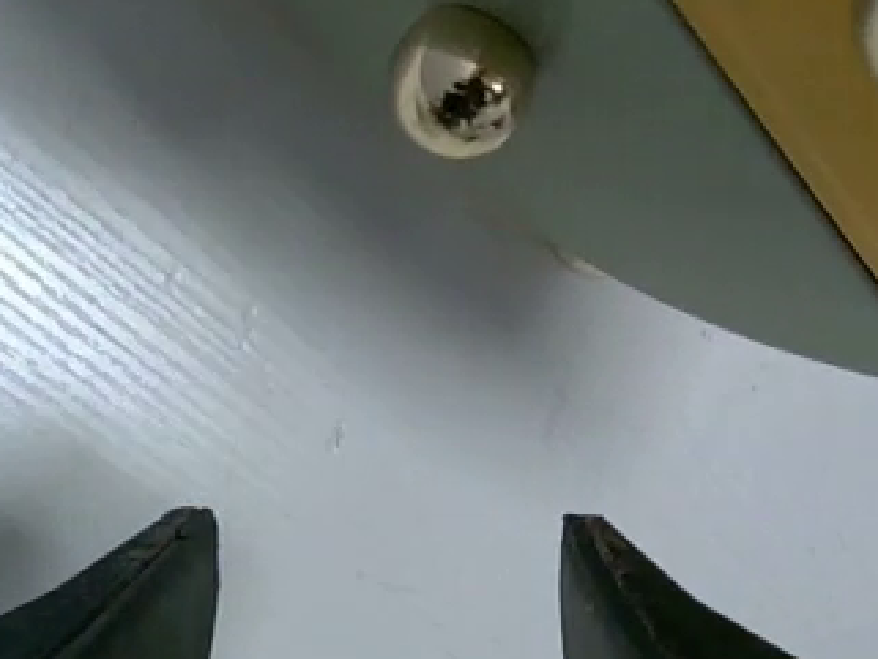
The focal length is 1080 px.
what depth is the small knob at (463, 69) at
Approx. 156 millimeters
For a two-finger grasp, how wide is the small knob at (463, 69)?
Approx. 21 millimeters
